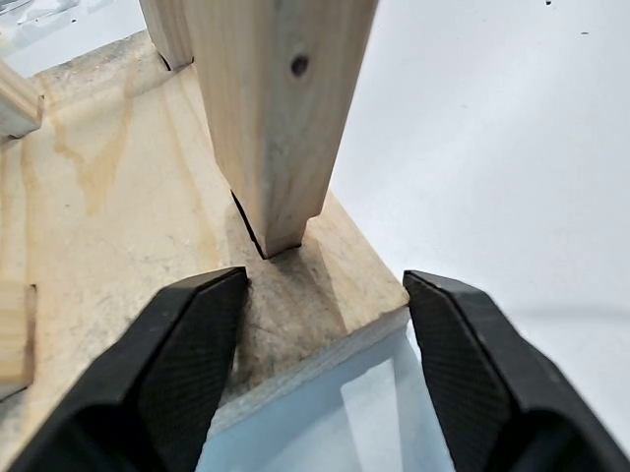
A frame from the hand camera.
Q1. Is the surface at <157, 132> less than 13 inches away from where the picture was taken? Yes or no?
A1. Yes

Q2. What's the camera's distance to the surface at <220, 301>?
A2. 3 inches

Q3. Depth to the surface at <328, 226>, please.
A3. 4 inches

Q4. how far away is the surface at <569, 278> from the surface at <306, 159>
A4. 4 inches

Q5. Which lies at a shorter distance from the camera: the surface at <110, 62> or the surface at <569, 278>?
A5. The surface at <569, 278>

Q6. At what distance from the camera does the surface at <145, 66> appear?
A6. 7 inches

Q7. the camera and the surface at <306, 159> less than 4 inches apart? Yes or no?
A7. Yes

